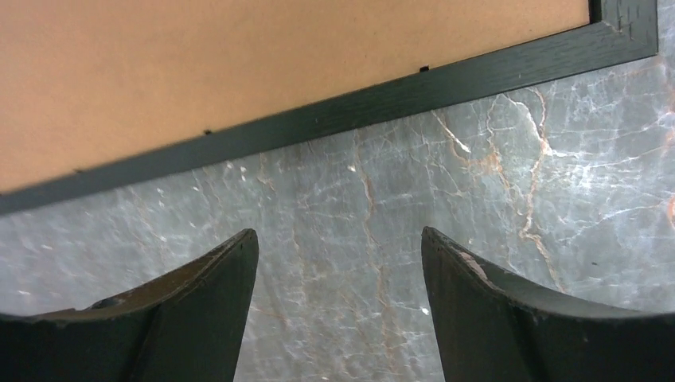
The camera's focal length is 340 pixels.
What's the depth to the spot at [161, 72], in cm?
19.8 centimetres
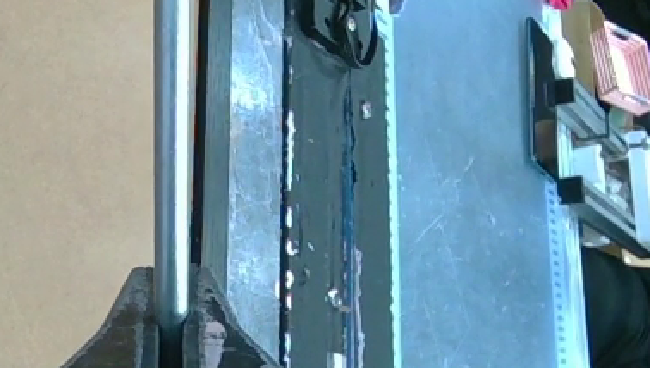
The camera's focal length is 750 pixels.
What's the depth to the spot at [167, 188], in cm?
11.1 centimetres
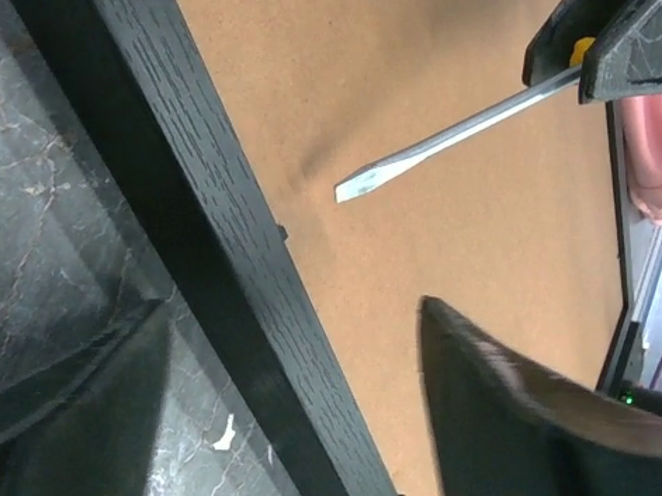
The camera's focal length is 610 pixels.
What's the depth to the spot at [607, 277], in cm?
50.9 centimetres
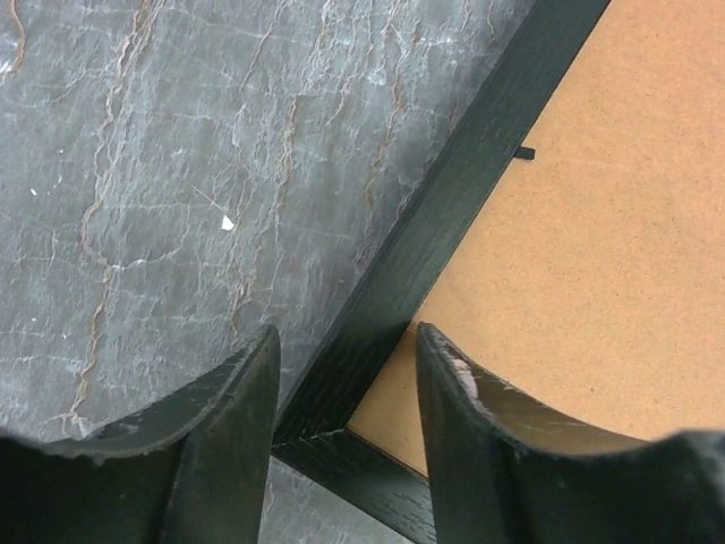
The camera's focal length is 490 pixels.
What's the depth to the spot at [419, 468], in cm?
15.1 centimetres
